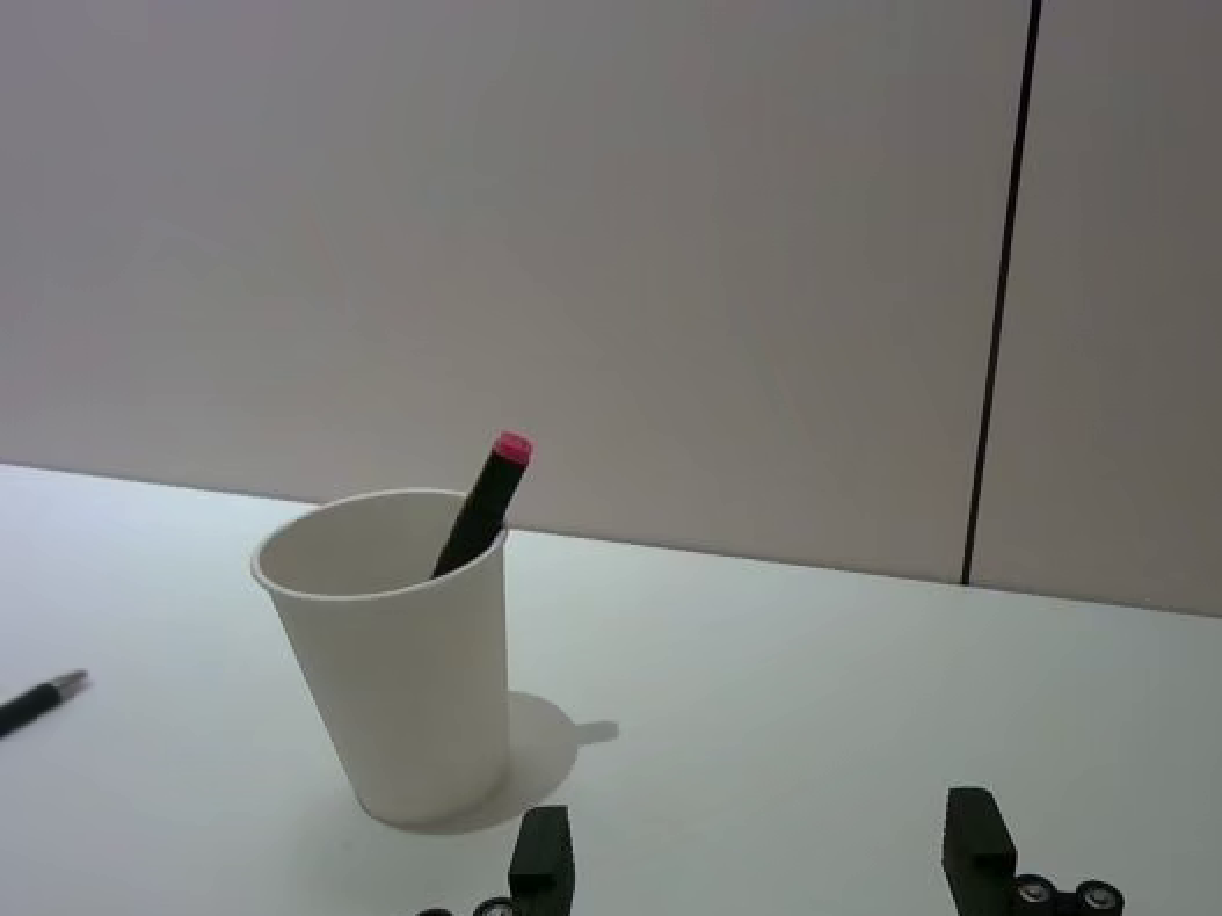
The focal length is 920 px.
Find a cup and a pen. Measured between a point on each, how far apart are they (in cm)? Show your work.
Cup: pixel (418, 685), depth ≈ 31.4 cm
Pen: pixel (481, 511), depth ≈ 32.5 cm
Difference across the image ≈ 6.3 cm
Depth difference = 32.5 - 31.4 = 1.1 cm
Distance = √(difference across the image² + depth difference²) = √(6.3² + 1.1²) = 6.4 cm
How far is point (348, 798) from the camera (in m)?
0.363
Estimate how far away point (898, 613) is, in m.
0.480
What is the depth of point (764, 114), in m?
0.422
